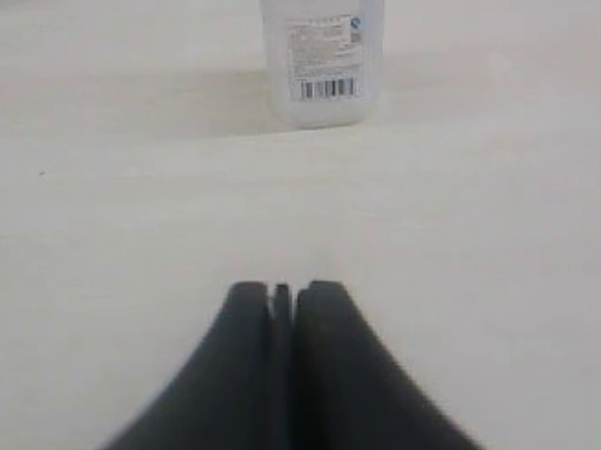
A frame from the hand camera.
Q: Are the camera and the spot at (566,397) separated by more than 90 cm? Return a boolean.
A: False
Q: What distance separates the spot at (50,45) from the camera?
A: The camera is 59.1 cm from the spot at (50,45).
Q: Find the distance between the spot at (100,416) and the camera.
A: 34.9 cm.
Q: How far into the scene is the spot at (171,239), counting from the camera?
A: About 42.7 cm from the camera.
